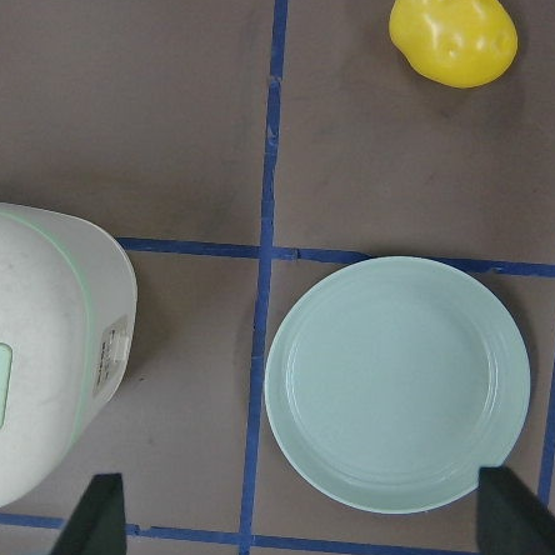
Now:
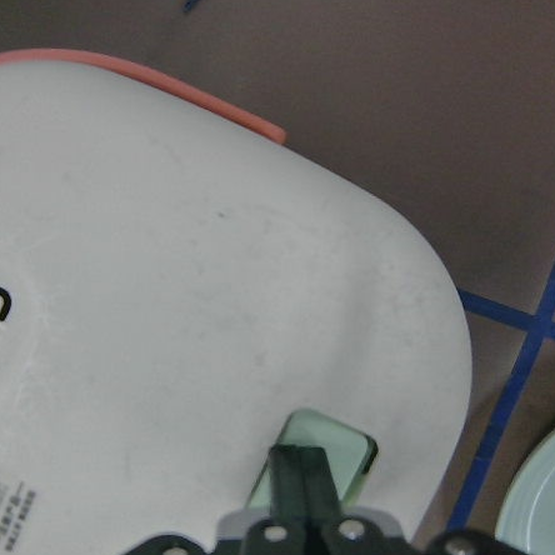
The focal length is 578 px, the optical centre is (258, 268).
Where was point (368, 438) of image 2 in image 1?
[5, 345]
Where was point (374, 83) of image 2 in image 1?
[99, 118]
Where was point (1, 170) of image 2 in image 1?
out of view
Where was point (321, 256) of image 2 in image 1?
out of view
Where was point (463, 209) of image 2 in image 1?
[187, 187]
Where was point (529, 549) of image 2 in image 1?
[301, 410]
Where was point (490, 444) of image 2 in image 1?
[259, 345]
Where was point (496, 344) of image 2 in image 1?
[240, 273]
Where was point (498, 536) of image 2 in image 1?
[269, 406]
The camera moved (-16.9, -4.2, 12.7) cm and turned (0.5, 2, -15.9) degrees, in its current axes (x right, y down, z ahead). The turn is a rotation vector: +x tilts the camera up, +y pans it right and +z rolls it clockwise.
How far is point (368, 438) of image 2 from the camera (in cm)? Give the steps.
Match in image 1: (5, 345)
Lens distortion: small
Corrected for the turn = (5, 345) rotated by (-0.5, -2, 15.9) degrees = (-32, 275)
Disparity in x = -32 − 368 = -400 px
Pixels from centre = -32 − 258 = -290 px
Depth = (focal length × move right − pixels from centre × move ahead) ÷ disparity = (578 × (-16.9) − (-290) × 12.7) ÷ (-400) = (-9768.2 − (-3683)) ÷ (-400) = -6085.2 ÷ (-400) = 15.2 cm
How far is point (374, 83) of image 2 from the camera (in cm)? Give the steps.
Match in image 1: (99, 118)
Lens distortion: small
Corrected for the turn = (99, 118) rotated by (-0.5, -2, 15.9) degrees = (125, 81)
Disparity in x = 125 − 374 = -249 px
Pixels from centre = 125 − 258 = -133 px
Depth = (focal length × move right − pixels from centre × move ahead) ÷ disparity = (578 × (-16.9) − (-133) × 12.7) ÷ (-249) = (-9768.2 − (-1689.1)) ÷ (-249) = -8079.1 ÷ (-249) = 32.4 cm
